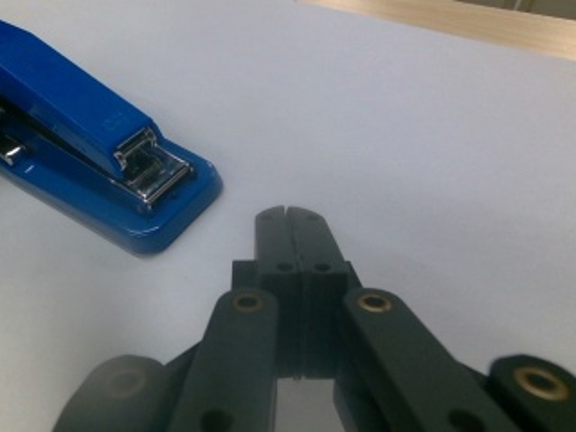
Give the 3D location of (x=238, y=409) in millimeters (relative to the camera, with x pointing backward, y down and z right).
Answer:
(-46, 23, -6)

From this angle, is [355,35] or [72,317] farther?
[355,35]

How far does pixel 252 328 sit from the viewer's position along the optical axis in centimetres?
6.1

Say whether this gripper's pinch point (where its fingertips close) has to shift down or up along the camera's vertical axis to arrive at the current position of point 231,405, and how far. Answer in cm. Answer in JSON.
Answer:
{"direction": "down", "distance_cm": 1.7}

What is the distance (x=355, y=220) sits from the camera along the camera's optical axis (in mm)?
157

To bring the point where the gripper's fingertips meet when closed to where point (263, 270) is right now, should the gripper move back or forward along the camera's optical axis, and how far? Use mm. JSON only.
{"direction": "back", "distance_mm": 38}

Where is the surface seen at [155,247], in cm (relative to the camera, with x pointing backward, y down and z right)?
(-14.4, 1.2, -5.0)

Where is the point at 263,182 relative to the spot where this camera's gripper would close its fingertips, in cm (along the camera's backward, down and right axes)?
(-5.8, -2.1, -0.9)

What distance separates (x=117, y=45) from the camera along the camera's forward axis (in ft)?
0.842

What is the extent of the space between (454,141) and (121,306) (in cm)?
15.8

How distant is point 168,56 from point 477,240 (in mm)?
207

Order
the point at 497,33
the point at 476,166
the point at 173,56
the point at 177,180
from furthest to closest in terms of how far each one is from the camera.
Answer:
the point at 497,33, the point at 173,56, the point at 476,166, the point at 177,180

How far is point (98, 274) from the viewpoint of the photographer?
5.55 inches

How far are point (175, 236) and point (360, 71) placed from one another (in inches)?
5.68

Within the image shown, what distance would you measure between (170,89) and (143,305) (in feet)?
0.451

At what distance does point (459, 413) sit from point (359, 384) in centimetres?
1.9

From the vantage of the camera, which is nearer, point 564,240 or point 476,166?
point 564,240

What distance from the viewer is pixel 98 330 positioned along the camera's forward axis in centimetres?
12.7

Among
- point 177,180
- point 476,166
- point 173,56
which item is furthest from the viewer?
point 173,56

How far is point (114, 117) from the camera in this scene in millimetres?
140

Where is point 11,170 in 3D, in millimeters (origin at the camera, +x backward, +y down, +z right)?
(-166, -21, -126)

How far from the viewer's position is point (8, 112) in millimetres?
168

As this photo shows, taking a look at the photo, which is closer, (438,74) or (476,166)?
(476,166)

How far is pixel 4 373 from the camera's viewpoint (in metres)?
0.118

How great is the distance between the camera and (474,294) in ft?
0.445

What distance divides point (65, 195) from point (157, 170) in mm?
43

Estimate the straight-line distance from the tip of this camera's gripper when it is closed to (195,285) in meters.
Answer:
0.044
